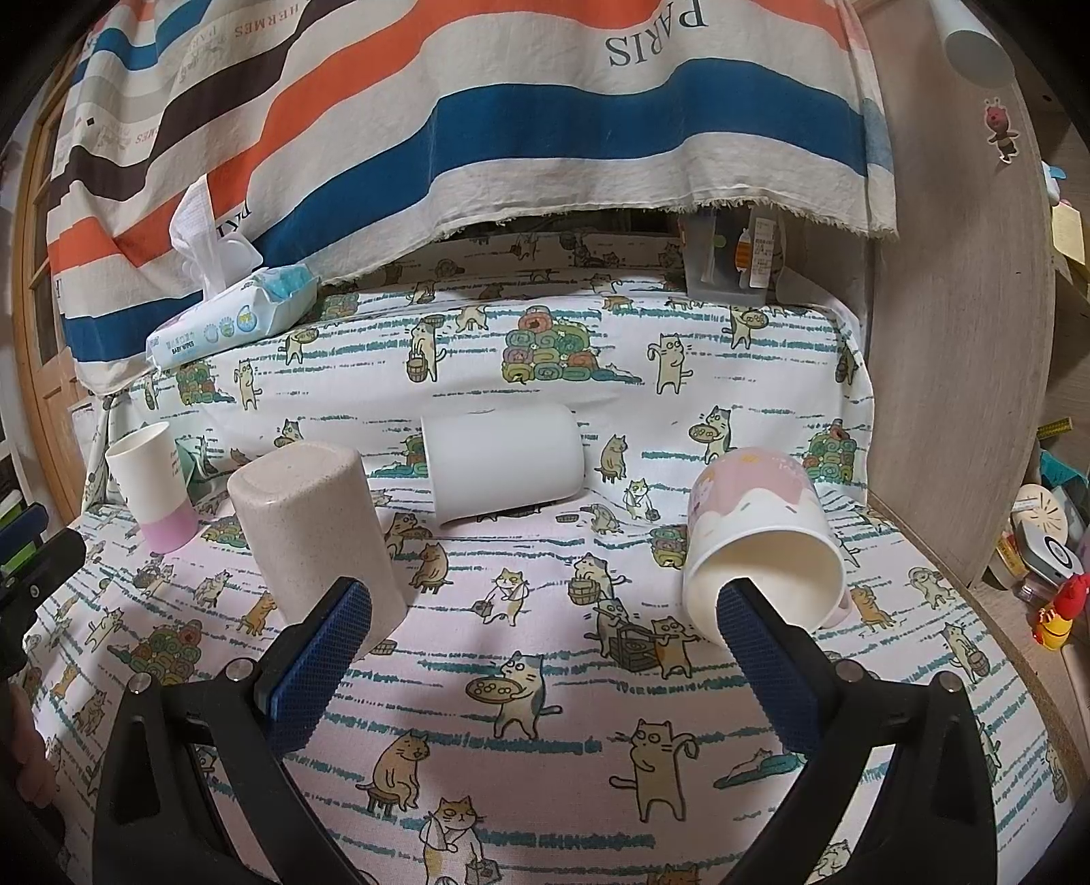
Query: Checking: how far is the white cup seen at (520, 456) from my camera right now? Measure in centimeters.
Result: 28.5 centimeters
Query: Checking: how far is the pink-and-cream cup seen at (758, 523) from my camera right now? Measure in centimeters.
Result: 16.0 centimeters
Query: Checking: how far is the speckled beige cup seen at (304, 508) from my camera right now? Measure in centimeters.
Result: 15.7 centimeters
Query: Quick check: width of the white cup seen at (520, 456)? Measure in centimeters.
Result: 7.0 centimeters
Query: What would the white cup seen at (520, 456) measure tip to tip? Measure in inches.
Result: 4.3 inches
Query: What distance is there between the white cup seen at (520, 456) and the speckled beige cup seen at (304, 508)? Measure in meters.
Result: 0.155 meters
